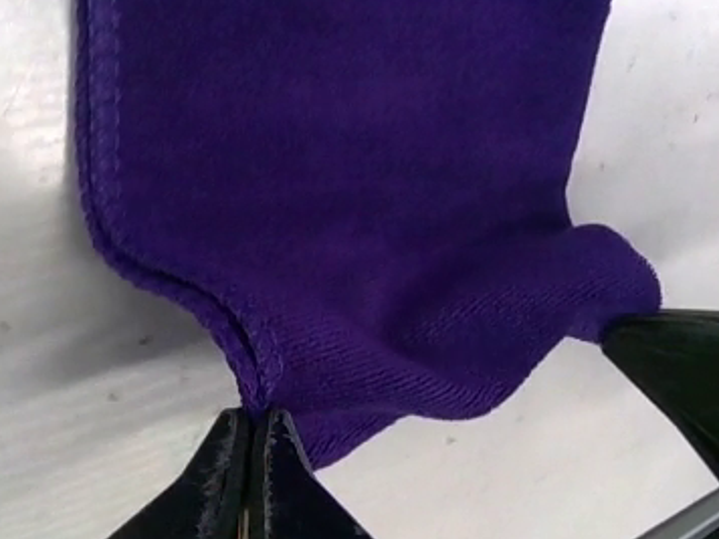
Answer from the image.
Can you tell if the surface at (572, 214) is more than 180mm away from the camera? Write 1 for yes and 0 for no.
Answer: 1
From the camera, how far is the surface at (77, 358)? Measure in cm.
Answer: 17.3cm or so.
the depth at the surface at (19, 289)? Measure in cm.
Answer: About 16.0cm.
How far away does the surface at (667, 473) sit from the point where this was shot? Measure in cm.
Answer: Approximately 37.3cm.
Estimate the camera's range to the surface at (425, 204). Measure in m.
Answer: Close to 0.210m.
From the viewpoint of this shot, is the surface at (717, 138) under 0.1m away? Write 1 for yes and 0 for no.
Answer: 0
